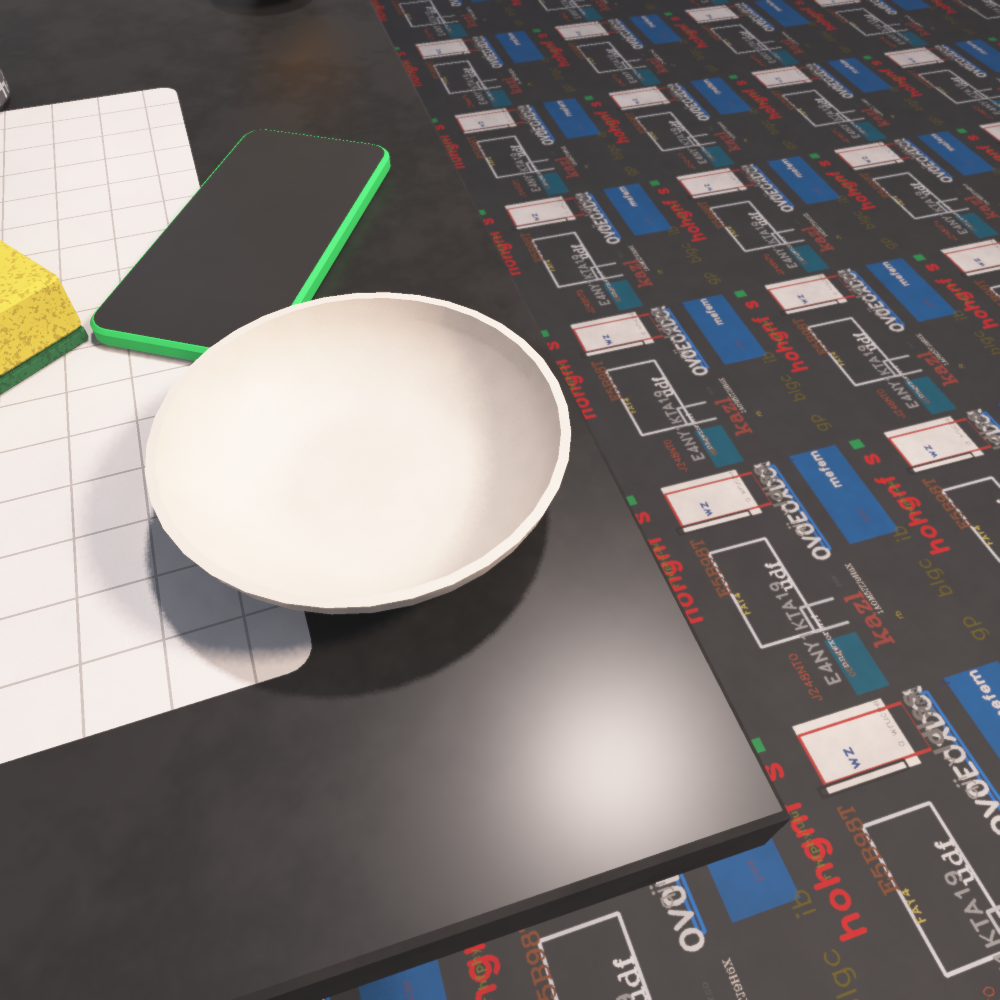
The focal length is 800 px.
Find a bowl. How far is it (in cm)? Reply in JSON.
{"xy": [358, 452], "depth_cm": 27.3}
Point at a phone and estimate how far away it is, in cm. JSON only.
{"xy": [244, 243], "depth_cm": 33.7}
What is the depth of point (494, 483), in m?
0.26
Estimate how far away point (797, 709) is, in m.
1.00
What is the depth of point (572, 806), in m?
0.21
